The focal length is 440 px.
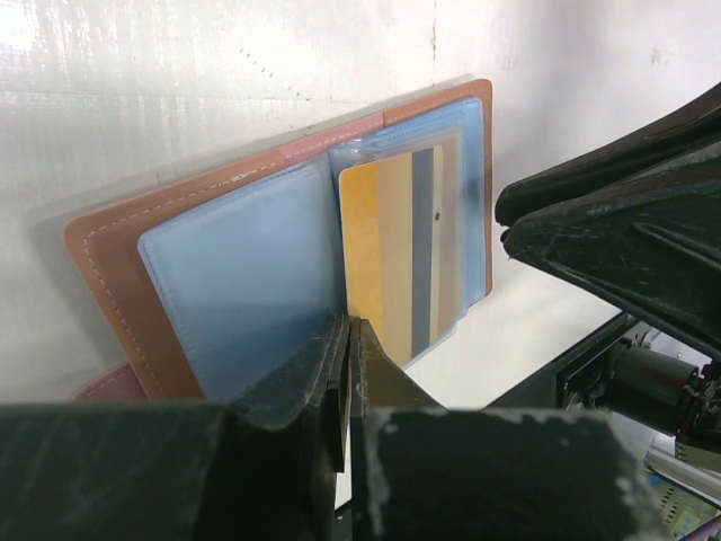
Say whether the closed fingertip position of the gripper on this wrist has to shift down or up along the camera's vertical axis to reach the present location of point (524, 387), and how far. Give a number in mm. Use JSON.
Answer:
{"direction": "down", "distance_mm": 58}

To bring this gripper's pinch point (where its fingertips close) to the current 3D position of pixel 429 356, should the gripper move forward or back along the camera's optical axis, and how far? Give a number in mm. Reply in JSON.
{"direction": "forward", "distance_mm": 61}

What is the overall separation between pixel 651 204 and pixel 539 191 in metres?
0.04

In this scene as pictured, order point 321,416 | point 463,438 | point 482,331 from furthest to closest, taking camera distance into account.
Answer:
point 482,331, point 321,416, point 463,438

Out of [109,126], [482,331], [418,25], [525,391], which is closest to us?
[109,126]

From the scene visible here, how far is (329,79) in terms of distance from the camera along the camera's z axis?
0.453 ft

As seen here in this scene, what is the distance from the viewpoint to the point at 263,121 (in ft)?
0.42

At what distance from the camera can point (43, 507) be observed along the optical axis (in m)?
0.03

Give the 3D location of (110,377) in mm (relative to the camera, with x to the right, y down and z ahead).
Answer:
(-67, 27, 115)

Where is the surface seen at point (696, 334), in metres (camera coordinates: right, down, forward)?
(0.101, 0.018, 0.132)

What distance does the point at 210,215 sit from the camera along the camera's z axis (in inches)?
4.64

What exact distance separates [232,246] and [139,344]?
36 millimetres

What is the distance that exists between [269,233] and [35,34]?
2.68 inches

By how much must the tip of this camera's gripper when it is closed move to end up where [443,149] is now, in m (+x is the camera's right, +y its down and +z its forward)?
(0.034, -0.064, 0.017)

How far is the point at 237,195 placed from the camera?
0.401ft

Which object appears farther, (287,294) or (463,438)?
(287,294)

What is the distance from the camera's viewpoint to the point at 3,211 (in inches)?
3.68

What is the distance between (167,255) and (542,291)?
0.23 metres

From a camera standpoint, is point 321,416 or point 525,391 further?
point 525,391

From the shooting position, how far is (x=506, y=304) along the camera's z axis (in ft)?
0.82

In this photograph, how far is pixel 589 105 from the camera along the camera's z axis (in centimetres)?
25.6

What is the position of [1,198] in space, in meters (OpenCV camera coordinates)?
(-0.077, -0.016, 0.093)

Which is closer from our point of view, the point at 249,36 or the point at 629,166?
the point at 249,36

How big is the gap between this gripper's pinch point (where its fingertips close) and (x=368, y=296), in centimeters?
1.1

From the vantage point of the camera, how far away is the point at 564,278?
0.14 metres

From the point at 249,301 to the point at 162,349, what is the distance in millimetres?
27

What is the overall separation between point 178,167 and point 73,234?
3.0cm
